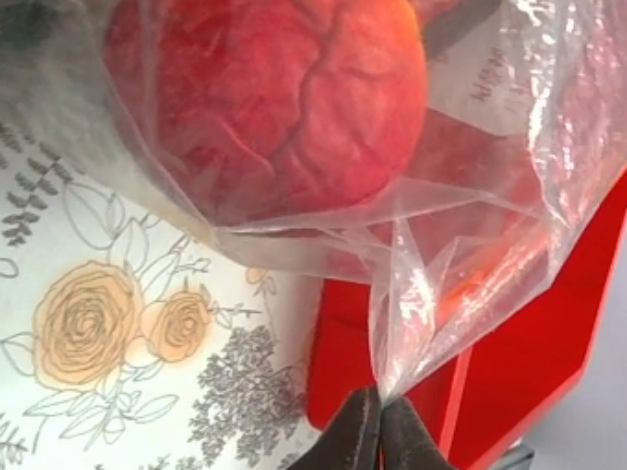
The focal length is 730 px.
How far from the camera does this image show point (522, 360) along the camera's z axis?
49.8cm

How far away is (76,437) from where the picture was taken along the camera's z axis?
0.753 feet

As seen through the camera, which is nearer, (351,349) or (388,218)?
(388,218)

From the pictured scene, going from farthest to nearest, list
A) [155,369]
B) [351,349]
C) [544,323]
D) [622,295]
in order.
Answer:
[622,295], [544,323], [351,349], [155,369]

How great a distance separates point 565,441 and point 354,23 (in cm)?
75.9

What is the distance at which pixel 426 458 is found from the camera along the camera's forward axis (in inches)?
3.94

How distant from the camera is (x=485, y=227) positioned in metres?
0.147

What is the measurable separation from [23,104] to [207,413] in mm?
144

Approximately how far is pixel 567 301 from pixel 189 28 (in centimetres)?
43.5

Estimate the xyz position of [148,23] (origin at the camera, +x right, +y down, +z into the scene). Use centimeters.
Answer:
(-3.2, -4.1, 15.0)

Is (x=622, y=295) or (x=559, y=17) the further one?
(x=622, y=295)

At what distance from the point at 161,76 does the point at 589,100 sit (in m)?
0.090

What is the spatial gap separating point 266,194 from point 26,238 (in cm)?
8.8

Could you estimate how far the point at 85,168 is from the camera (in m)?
0.208

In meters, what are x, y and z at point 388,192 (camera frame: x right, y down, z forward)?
(0.015, -0.008, 0.145)

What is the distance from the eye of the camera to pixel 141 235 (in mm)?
234

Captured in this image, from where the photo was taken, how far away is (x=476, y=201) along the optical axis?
0.147 metres

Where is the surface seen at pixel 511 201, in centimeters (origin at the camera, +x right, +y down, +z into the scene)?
(4.1, -0.7, 14.8)

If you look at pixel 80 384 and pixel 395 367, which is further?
pixel 80 384

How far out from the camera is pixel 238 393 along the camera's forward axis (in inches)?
11.66

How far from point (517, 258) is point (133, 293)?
0.440 ft

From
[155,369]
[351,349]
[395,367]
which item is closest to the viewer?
[395,367]

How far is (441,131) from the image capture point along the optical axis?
148 mm
